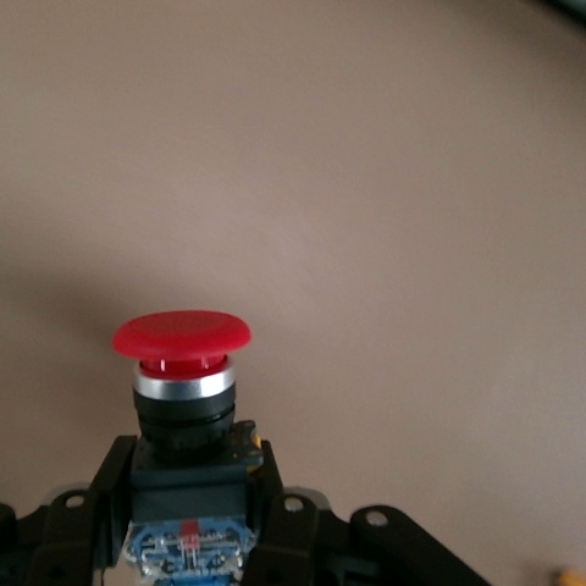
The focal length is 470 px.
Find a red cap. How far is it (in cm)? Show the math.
Position in the image: (177, 344)
Opposite edges: (114, 344), (244, 344)
Size in pixels = 244 − 114 = 130 px
Actual size ≈ 3.6 cm
Depth = focal length × actual size ÷ size in pixels = 470 × 3.6 ÷ 130 = 13.0 cm
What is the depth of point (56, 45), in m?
0.331
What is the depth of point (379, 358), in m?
0.372
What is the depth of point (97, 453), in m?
0.355
